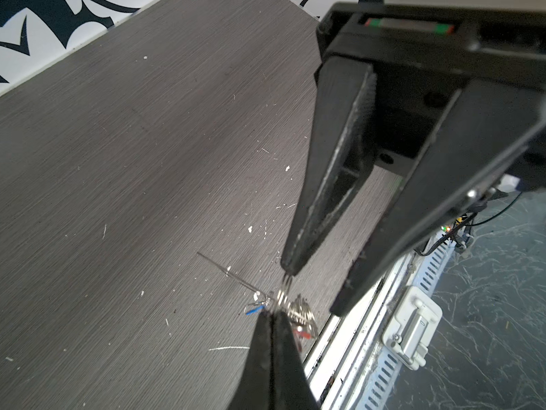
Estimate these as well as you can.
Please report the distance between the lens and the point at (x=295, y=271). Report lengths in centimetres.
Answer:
9.5 cm
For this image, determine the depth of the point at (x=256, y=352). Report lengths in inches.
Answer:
2.8 in
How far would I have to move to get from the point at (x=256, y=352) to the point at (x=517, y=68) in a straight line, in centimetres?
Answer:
10.4 cm
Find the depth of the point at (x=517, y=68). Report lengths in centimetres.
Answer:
6.1 cm
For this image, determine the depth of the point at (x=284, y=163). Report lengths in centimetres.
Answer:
45.8 cm
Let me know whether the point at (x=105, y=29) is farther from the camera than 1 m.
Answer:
no
